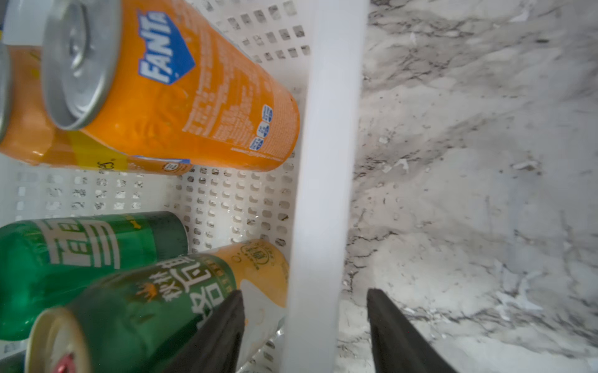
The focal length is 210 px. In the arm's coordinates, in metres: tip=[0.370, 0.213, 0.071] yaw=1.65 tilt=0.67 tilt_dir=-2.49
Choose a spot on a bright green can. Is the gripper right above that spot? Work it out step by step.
Bright green can: at (57, 254)
Going straight down, the gripper lands at: (335, 268)
Gap right in the picture ≈ -0.139 m
Gap up in the picture ≈ 0.015 m
Picture right, in the arm's axes = (cos(yaw), sin(yaw)) = (cos(1.65), sin(1.65)) = (-0.079, 0.997)
Picture up, in the arm's axes = (-sin(yaw), cos(yaw)) = (-0.997, -0.079)
Move = gap right · picture right + gap up · picture up = -0.139 · (-0.079, 0.997) + 0.015 · (-0.997, -0.079) = (-0.004, -0.140) m
Target = tip + move = (0.370, 0.213) + (-0.004, -0.140) = (0.366, 0.073) m
Length of the move = √((-0.004)² + (-0.140)²) = 0.140 m
Lined up (within 0.02 m)? 0.140 ≥ 0.02, so no
